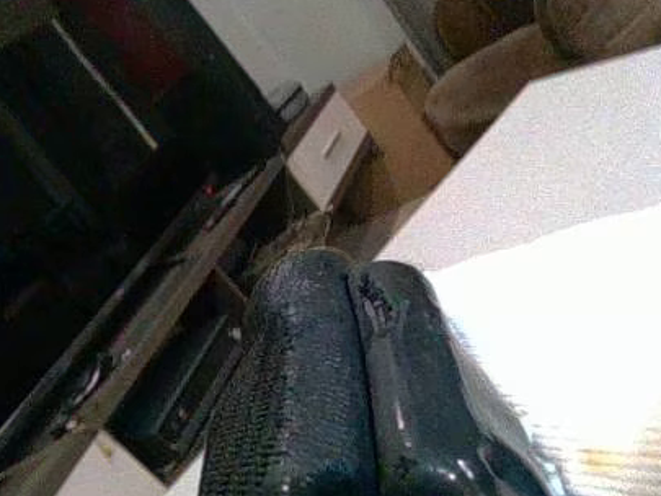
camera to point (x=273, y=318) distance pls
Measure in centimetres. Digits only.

7.4

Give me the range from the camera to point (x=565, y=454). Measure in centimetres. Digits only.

8.5

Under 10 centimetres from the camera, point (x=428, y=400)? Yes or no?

yes

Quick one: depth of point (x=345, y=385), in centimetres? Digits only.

6.5

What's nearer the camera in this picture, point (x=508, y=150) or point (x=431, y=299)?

point (x=431, y=299)

